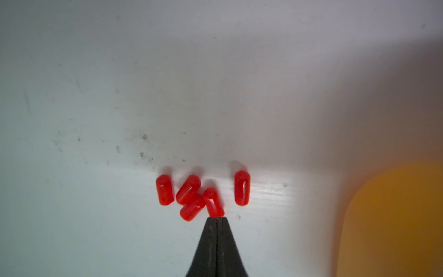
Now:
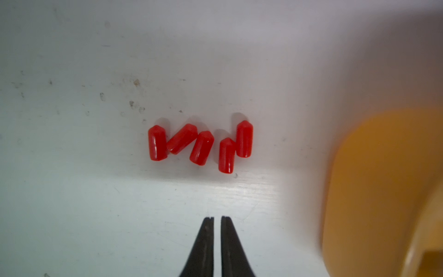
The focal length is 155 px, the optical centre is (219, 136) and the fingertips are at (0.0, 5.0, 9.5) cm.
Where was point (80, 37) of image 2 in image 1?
[97, 102]
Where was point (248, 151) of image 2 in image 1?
[245, 199]
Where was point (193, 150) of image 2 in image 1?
[196, 198]
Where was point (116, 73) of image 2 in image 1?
[127, 129]
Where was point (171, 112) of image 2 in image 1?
[175, 161]
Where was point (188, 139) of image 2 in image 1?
[192, 188]
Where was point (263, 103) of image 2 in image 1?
[260, 152]
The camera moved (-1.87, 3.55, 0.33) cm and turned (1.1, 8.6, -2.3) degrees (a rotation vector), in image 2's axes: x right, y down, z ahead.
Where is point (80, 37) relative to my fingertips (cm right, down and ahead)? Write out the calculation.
Match in image 1: (97, 102)
Lens distortion: small
With the camera's turn undone = (97, 102) rotated by (-1.1, -8.6, 2.3) degrees = (56, 94)
Parallax in y = 94 - 37 = 57 px
Pixels from centre = 94 - 136 = -42 px
Depth = (focal length × move down - pixels from centre × move ahead) / parallax = (155 × 3.55 - (-42) × 0.33) / 57 = (550.25 - (-13.86)) / 57 = 564.11 / 57 = 9.9 cm
Right of the camera ≈ -8.9 cm
Down from the camera ≈ -6.0 cm
From the fingertips = (right, down, depth) - fingertips = (-8.9, -6.0, 9.9) - (0.0, 5.0, 9.5) = (-8.9, -11.0, 0.4) cm
Is that point where the fingertips would close? no
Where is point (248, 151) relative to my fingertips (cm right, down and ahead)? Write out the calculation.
Match in image 1: (245, 199)
Lens distortion: small
With the camera's turn undone = (245, 199) rotated by (-1.1, -8.6, 2.3) degrees = (219, 202)
Parallax in y = 202 - 151 = 51 px
Pixels from centre = 202 - 136 = 66 px
Depth = (focal length × move down - pixels from centre × move ahead) / parallax = (155 × 3.55 - 66 × 0.33) / 51 = (550.25 - 21.78) / 51 = 528.47 / 51 = 10.4 cm
Right of the camera = (x - centre x) × depth / focal length = (248 - 219) × 10.4 / 155 = 1.9 cm
Down from the camera = (y - centre y) × depth / focal length = (151 - 136) × 10.4 / 155 = 1.0 cm
From the fingertips = (right, down, depth) - fingertips = (1.9, 1.0, 10.4) - (0.0, 5.0, 9.5) = (1.9, -4.0, 0.9) cm
Is that point where the fingertips would close? no
